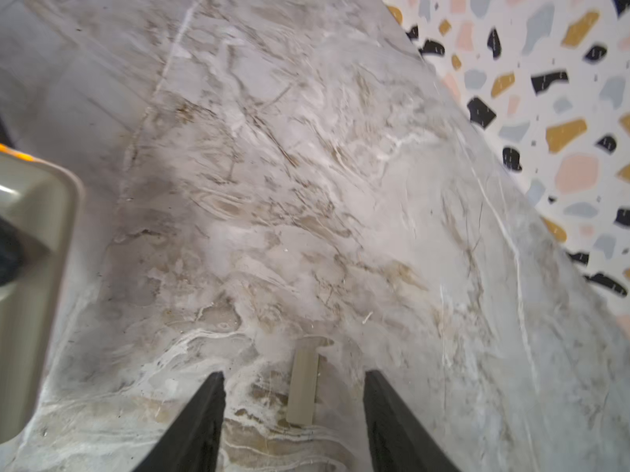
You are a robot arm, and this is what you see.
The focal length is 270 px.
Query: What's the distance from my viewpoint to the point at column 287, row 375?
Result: 24.1 centimetres
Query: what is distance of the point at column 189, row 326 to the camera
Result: 22.0 centimetres
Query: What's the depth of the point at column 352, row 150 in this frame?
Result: 36.5 centimetres
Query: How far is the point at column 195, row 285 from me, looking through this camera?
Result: 23.2 centimetres
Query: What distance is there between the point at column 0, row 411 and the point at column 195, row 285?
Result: 13.2 centimetres
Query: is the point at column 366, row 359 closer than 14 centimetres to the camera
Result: Nope
